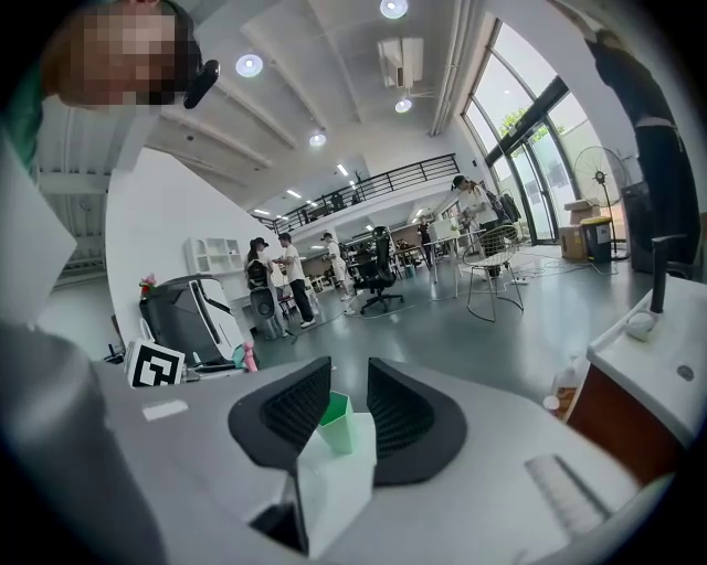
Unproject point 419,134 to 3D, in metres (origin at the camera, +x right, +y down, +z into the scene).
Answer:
(2.406, -4.949, 4.603)

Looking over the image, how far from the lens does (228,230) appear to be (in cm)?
274.6

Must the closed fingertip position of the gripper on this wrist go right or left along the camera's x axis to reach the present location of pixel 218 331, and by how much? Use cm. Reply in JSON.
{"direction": "left", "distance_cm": 110.0}

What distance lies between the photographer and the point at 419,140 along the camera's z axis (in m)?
4.681

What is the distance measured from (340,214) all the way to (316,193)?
133.04 inches

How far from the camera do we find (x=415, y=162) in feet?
16.048

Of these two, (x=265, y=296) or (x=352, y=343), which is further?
(x=265, y=296)

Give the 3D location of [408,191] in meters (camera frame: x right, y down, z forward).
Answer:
(1.833, -2.661, 4.871)

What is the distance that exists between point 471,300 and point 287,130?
22.743 ft

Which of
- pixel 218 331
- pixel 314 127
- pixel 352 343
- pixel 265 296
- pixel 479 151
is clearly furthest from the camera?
pixel 314 127

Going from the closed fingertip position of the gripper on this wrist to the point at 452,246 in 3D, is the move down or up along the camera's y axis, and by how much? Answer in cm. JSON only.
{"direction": "up", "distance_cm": 38.5}

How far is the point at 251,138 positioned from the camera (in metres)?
4.156

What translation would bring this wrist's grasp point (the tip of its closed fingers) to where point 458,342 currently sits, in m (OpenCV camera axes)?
(0.782, 0.436, 0.922)

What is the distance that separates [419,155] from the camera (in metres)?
4.819

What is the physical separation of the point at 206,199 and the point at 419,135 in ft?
21.564

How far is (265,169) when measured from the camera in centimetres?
587.5

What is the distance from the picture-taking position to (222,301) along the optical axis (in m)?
1.297

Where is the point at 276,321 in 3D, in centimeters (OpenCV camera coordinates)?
(-111.0, 70.7, 234.0)

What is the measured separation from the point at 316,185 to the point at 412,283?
6.485 meters

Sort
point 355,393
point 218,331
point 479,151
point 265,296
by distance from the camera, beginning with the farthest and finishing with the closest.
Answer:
point 479,151 → point 265,296 → point 218,331 → point 355,393

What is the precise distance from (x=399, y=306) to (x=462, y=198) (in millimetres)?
5518

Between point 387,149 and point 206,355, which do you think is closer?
point 206,355

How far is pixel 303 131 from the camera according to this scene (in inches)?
186.79

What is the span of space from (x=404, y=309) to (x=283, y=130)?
21.149 ft

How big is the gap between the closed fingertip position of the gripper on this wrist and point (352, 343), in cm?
157.3

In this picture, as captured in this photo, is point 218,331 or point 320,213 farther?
point 320,213

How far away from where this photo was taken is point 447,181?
452.3 centimetres
